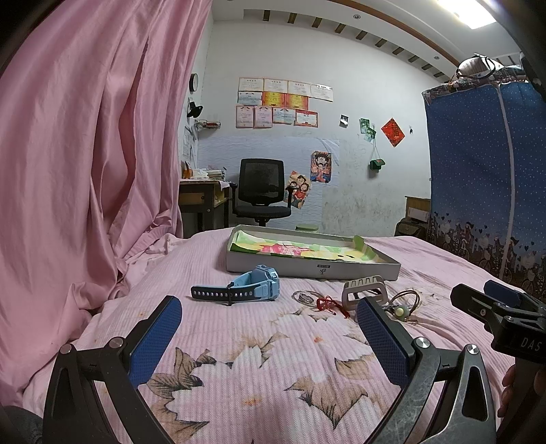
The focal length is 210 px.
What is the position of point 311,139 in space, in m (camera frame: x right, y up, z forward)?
(0.467, 1.103, 2.134)

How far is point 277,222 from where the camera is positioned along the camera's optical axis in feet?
7.57

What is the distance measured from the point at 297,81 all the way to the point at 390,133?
1.38 metres

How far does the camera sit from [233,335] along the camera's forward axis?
17.0 centimetres

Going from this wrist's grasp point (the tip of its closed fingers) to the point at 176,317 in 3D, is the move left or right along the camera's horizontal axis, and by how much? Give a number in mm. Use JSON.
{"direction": "left", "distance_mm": 51}

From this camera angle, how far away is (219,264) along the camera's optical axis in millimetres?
348

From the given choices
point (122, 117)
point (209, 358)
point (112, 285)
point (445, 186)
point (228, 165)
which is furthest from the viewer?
point (228, 165)

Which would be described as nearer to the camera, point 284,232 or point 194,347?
point 194,347

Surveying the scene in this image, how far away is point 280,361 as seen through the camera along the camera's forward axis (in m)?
0.14

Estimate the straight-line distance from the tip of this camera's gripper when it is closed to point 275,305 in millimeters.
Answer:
111

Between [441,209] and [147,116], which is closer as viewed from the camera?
[147,116]

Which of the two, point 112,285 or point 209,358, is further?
point 112,285

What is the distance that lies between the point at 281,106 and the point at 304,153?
0.61 m

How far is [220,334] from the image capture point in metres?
0.17

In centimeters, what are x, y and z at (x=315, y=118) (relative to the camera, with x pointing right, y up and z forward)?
(52.0, 136.7, 207.9)

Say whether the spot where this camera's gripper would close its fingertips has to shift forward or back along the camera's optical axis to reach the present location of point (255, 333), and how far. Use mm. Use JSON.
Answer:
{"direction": "forward", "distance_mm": 43}

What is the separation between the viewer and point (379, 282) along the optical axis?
0.23 meters

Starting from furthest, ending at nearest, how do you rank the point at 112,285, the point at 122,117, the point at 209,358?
the point at 122,117 → the point at 112,285 → the point at 209,358

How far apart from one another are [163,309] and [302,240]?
502 millimetres

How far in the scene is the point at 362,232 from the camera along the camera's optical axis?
96.16 inches

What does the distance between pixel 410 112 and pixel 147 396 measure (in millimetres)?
3537

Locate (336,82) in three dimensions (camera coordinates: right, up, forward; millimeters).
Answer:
(835, 1938, 1986)

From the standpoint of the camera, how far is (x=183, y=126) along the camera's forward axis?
57.97 inches

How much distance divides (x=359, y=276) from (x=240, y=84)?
243.4cm

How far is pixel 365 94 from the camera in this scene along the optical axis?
2.04 metres

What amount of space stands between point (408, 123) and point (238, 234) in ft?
10.20

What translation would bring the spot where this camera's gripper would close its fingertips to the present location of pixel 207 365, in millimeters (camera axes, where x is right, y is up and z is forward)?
(-47, -62, 4)
